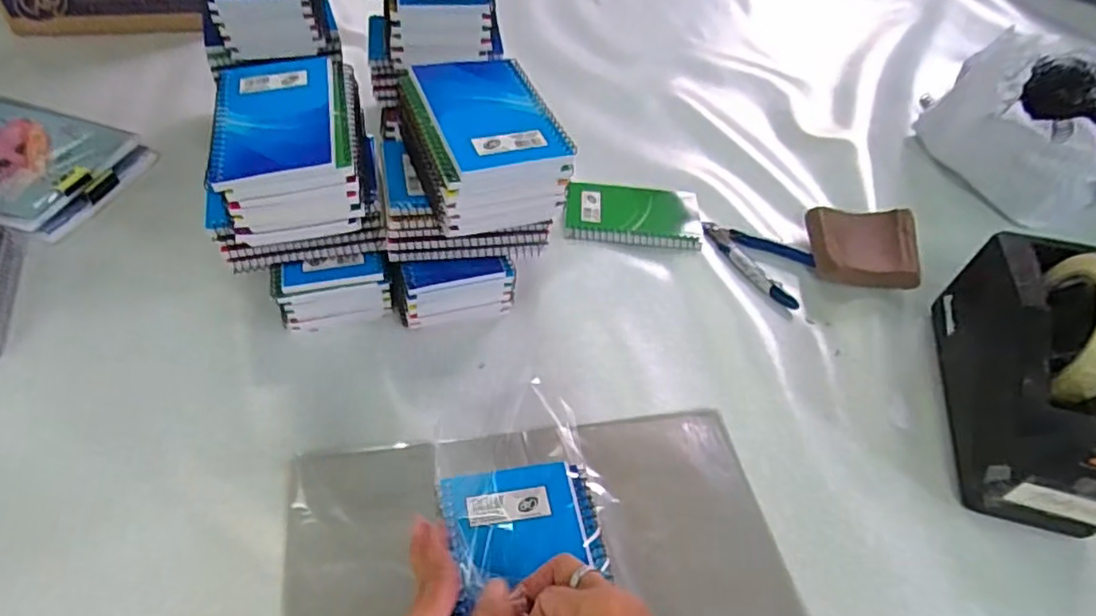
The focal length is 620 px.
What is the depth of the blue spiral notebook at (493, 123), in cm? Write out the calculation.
Endpoints: (410, 72), (572, 162)
Actual size ≈ 13.4 cm
Apparent size = √((572 - 410)² + (162 - 72)²) = 185 px
Distance from the camera = focal length · actual size / apparent size = 620 · 13.4 / 185 = 44.9 cm
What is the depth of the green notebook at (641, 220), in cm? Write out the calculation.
Endpoints: (563, 210), (701, 223)
Actual size ≈ 13.6 cm
Apparent size = √((701 - 563)² + (223 - 210)²) = 139 px
Distance from the camera = focal length · actual size / apparent size = 620 · 13.6 / 139 = 60.7 cm
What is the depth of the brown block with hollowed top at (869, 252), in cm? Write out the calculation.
Endpoints: (810, 247), (918, 248)
Actual size ≈ 9.7 cm
Apparent size = √((918 - 810)² + (248 - 247)²) = 108 px
Distance from the camera = focal length · actual size / apparent size = 620 · 9.7 / 108 = 55.7 cm
